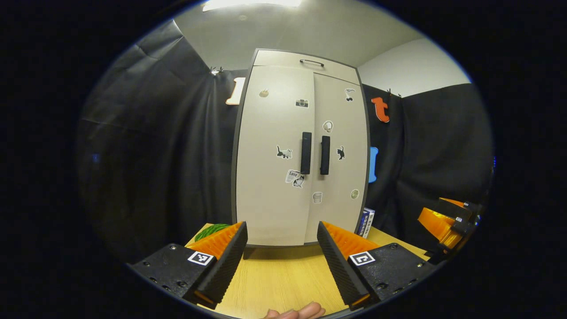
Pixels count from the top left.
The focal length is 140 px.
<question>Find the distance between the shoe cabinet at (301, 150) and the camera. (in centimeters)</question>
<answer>Roughly 39.4 cm</answer>
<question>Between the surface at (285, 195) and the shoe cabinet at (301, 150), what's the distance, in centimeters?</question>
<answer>Roughly 15.6 cm</answer>
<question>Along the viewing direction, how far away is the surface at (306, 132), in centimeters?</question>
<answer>Roughly 38.9 cm</answer>
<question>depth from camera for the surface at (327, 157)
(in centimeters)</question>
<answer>Roughly 40.3 cm</answer>
